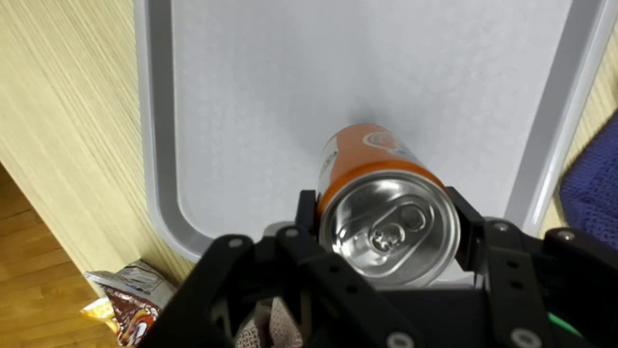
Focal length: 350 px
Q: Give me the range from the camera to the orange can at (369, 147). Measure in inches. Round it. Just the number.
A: 6
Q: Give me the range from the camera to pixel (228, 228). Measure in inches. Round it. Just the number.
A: 12
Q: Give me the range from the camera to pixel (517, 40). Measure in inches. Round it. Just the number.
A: 9
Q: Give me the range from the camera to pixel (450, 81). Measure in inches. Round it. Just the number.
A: 10
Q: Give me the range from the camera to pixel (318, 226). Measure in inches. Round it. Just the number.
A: 6
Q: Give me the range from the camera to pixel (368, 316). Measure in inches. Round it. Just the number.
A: 3
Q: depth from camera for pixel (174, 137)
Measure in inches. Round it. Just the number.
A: 11
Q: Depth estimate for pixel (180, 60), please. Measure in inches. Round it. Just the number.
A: 11
